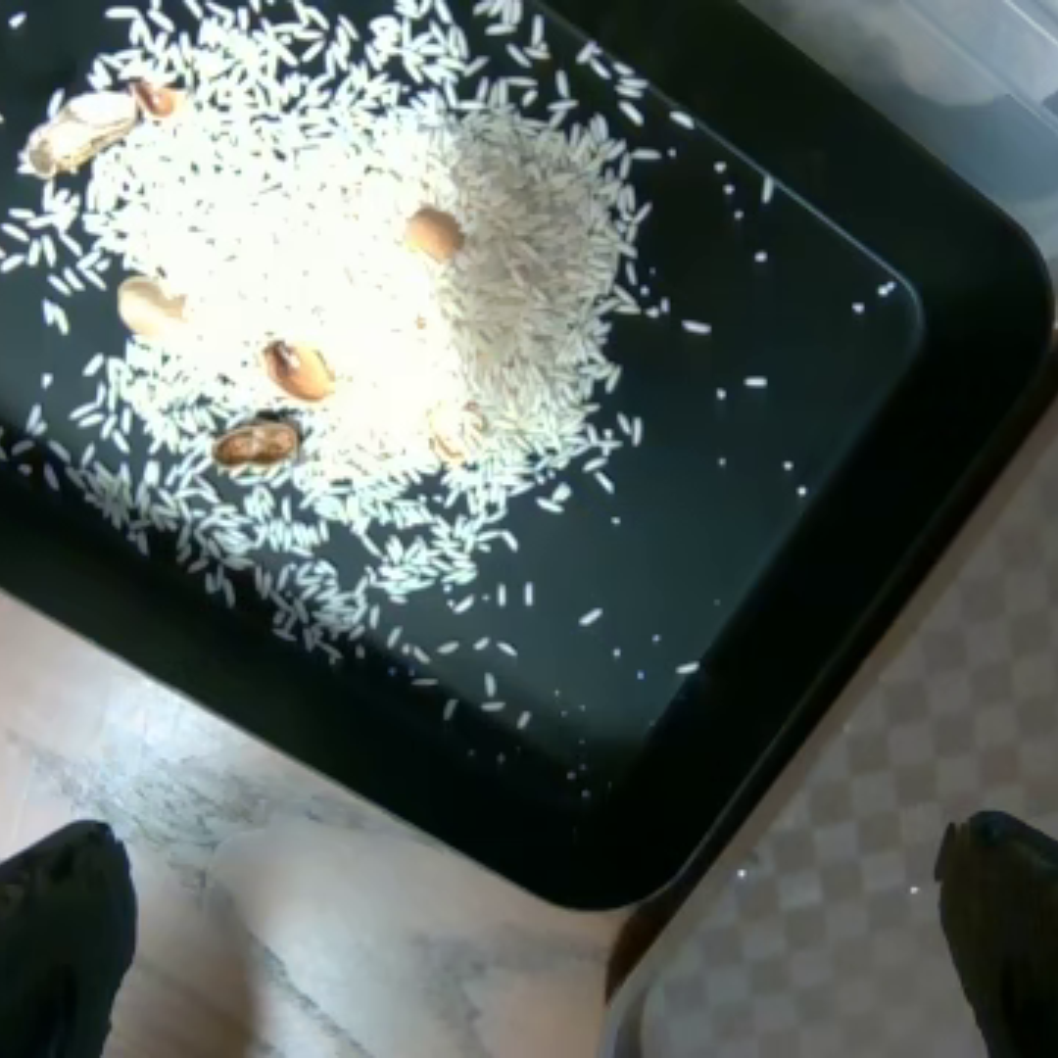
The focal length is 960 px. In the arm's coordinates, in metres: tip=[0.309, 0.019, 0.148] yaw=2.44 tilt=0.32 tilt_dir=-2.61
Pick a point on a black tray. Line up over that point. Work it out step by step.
Black tray: pixel (586, 797)
Going straight down, the gripper lands at: (460, 570)
Error right in the image: about 0.034 m
Error up in the image: about -0.064 m
Image right, in the arm's axes = (cos(yaw), sin(yaw)) = (cos(2.44), sin(2.44)) = (-0.764, 0.645)
Image up, in the arm's axes = (-sin(yaw), cos(yaw)) = (-0.645, -0.764)
Move = error right * image right + error up * image up = 0.034 * (-0.764, 0.645) + (-0.064) * (-0.645, -0.764) = (0.015, 0.071) m
Goal = tip + move = (0.309, 0.019) + (0.015, 0.071) = (0.324, 0.090) m
Distance to move = sqrt(0.015^2 + 0.071^2) = 0.073 m
Lined up before the move (within 0.02 m)? 0.073 >= 0.02, so no
